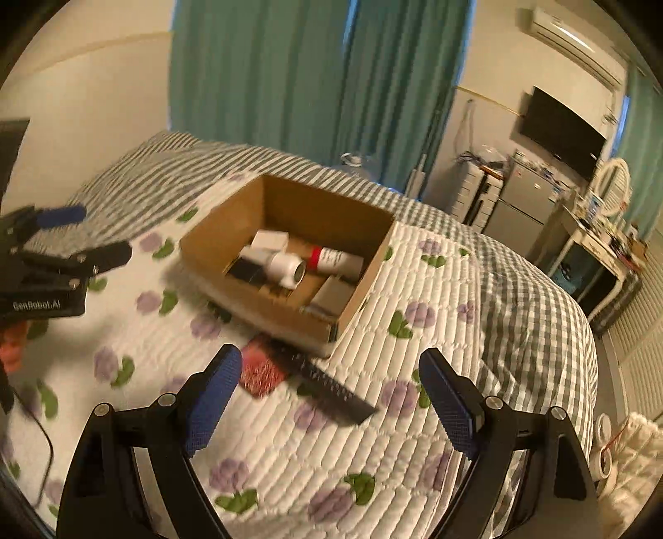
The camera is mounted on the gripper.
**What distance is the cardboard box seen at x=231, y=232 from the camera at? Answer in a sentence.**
I'd say 14.6 inches.

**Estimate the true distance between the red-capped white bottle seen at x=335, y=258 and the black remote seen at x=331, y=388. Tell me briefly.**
Just about 7.3 inches.

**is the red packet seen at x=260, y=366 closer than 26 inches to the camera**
yes

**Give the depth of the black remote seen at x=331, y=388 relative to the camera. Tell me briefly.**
10.4 inches from the camera.

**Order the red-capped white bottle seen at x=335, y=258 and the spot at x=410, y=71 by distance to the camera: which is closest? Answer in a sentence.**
The red-capped white bottle seen at x=335, y=258 is closest.

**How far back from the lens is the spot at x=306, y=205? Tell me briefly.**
15.3 inches, roughly.

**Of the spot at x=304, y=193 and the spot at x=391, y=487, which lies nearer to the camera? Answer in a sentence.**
It looks like the spot at x=391, y=487 is nearer.

